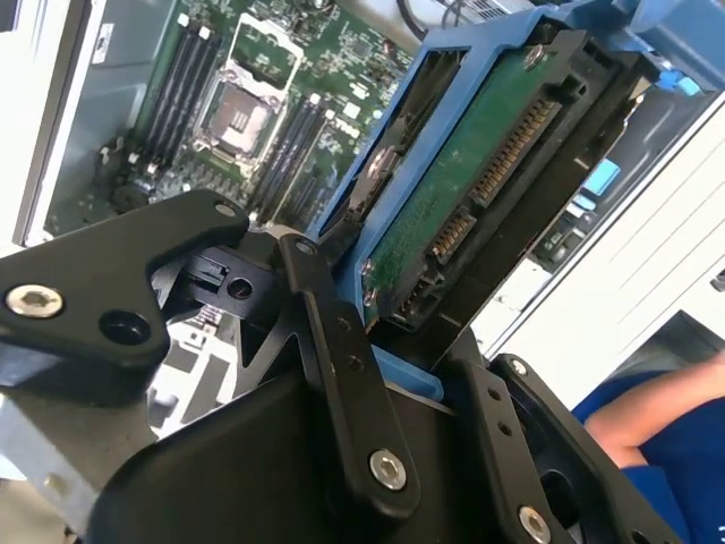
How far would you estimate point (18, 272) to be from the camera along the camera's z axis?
0.066 m

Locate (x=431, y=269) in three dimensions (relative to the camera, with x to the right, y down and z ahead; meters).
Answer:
(0.017, 0.000, 0.110)

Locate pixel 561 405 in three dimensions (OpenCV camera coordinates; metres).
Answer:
(0.051, 0.034, 0.112)

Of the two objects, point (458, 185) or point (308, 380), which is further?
point (458, 185)

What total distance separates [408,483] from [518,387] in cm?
6.0

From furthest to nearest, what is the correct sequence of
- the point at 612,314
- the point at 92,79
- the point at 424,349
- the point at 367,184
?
1. the point at 612,314
2. the point at 92,79
3. the point at 367,184
4. the point at 424,349

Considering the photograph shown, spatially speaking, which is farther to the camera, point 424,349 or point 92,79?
point 92,79

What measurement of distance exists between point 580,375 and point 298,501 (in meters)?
0.701

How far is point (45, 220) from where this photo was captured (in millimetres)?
363

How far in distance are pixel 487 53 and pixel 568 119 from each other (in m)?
0.039

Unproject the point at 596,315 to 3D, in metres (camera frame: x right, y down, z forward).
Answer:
(0.326, 0.064, 0.616)

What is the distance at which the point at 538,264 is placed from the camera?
38.3 cm

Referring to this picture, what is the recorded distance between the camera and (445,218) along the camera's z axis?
0.109 meters

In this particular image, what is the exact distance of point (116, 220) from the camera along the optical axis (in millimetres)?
87

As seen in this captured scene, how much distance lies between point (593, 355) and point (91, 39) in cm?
68.6

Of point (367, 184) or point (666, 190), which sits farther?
point (666, 190)

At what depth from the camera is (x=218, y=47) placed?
1.423 feet

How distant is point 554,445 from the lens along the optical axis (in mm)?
104

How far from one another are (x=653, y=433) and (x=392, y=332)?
0.901m

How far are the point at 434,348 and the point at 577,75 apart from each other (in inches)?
2.73

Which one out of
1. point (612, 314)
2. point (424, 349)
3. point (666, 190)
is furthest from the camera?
point (612, 314)

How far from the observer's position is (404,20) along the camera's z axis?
17.07 inches

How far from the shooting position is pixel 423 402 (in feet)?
0.318
